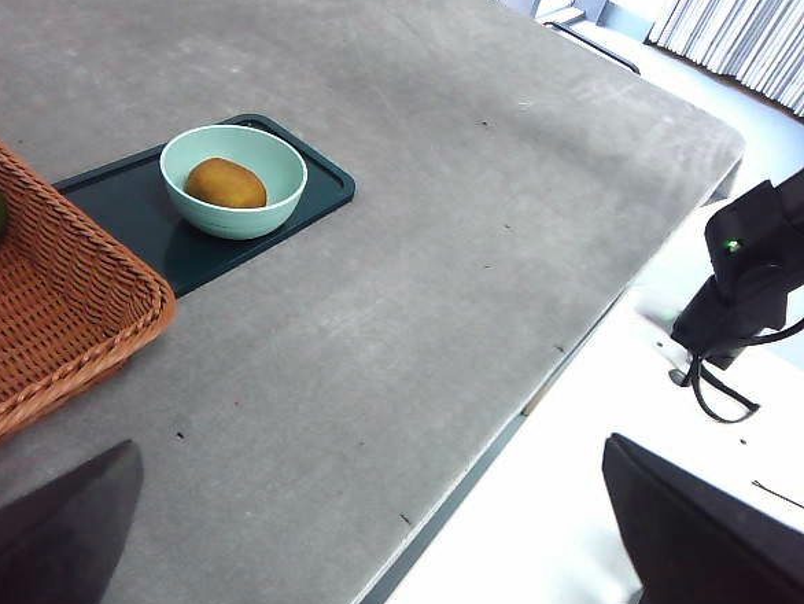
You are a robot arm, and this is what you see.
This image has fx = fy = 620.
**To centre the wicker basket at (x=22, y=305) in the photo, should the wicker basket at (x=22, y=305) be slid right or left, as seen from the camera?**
Right.

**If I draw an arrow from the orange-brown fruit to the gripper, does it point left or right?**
Right.

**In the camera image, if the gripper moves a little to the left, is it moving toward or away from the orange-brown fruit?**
Toward.

